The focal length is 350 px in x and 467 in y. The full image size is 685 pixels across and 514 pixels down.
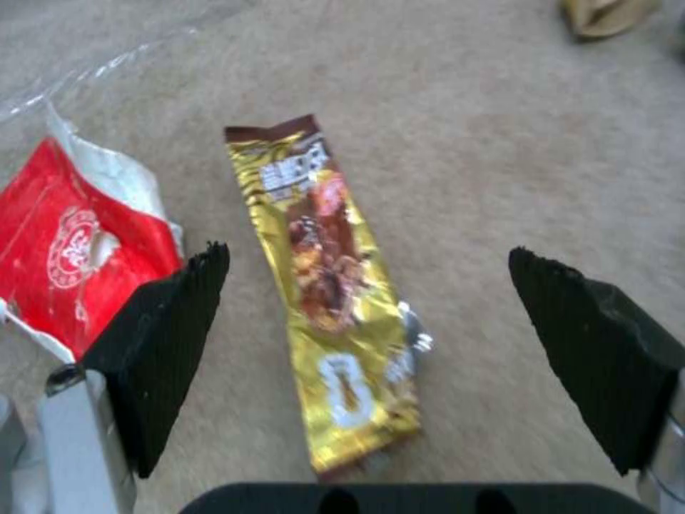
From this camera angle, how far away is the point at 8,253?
0.204m

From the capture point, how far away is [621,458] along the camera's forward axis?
8.0 cm

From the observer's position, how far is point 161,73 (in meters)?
0.321

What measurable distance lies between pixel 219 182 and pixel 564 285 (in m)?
0.231

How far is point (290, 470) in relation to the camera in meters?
0.174

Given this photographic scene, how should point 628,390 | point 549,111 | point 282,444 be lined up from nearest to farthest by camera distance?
point 628,390 < point 282,444 < point 549,111

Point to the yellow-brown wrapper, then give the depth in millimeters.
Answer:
[332,285], 199 millimeters

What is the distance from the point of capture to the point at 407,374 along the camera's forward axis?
0.166m

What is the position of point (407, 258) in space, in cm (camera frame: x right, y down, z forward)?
(4.2, 0.0, 22.6)

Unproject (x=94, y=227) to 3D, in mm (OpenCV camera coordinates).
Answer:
(-144, -14, 198)

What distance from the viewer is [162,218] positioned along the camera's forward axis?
0.620 ft

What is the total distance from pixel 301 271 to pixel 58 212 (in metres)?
0.147

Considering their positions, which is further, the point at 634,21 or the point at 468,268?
the point at 634,21

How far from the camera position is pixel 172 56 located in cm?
33.1

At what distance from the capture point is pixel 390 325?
182mm

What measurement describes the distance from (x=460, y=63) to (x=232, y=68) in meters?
0.209

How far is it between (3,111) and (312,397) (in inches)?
13.72

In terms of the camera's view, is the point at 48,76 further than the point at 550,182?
Yes
